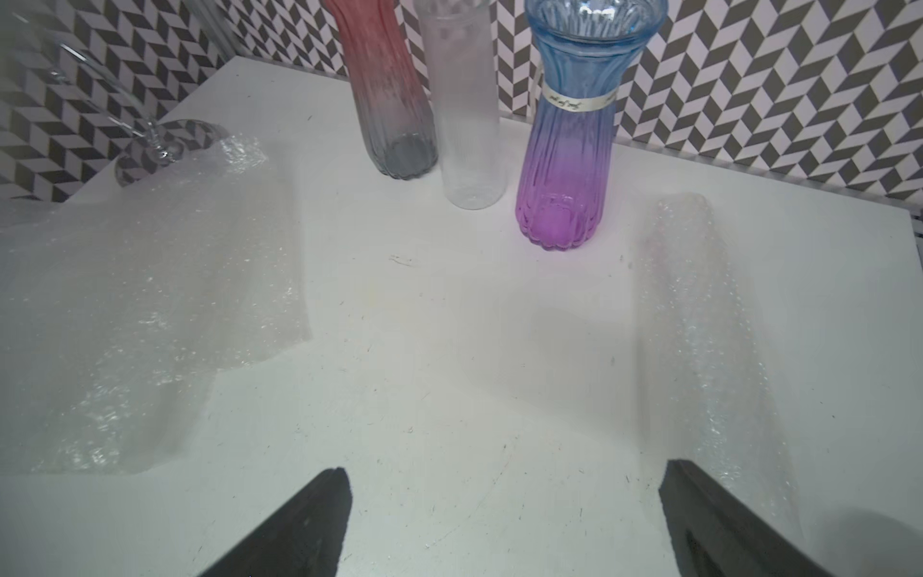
fingertip-to-bubble wrap at (706, 397) lateral offset: Right by 0.18 meters.
jaw tips to the vase at (392, 106) forward along the gripper's pointing direction: 0.37 meters.
the vase at (392, 106) sideways correction: Left by 0.10 meters.
the bubble wrap at (706, 397) approach depth from the fingertips: 0.13 meters.
